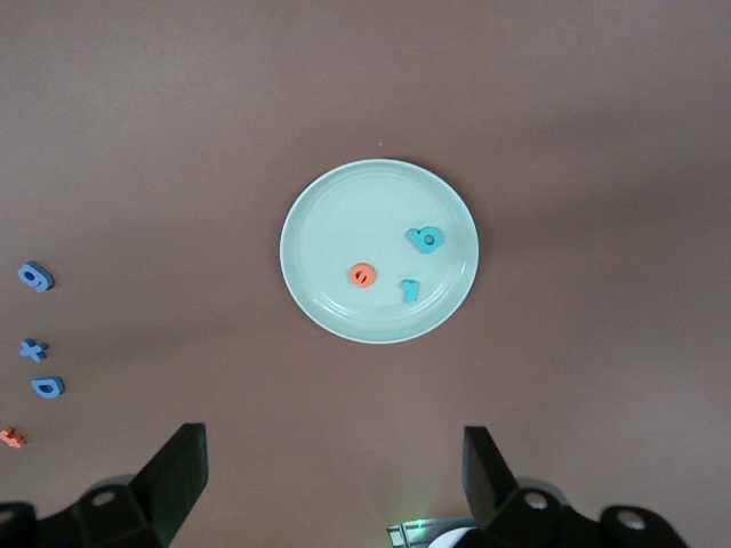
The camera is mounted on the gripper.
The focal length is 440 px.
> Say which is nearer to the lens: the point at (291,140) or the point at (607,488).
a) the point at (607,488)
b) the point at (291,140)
b) the point at (291,140)
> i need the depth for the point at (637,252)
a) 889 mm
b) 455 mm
b) 455 mm
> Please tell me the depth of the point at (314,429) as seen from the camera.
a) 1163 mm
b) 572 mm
b) 572 mm
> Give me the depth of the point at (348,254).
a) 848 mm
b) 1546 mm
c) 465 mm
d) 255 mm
c) 465 mm
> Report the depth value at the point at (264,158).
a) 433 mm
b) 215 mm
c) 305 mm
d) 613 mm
a) 433 mm
